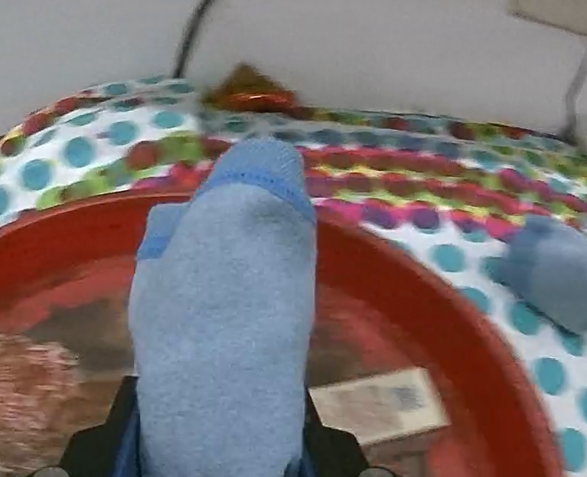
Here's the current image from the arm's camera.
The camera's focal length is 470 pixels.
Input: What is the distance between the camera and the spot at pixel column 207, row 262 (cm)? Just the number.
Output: 10.1
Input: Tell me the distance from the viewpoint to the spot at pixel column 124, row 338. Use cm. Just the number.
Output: 22.3
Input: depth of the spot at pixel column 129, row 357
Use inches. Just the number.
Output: 8.5
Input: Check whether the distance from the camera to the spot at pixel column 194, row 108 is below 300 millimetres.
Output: nope
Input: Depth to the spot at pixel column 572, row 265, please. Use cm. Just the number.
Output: 23.0
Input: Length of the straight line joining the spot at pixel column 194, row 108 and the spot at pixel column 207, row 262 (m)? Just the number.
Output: 0.289
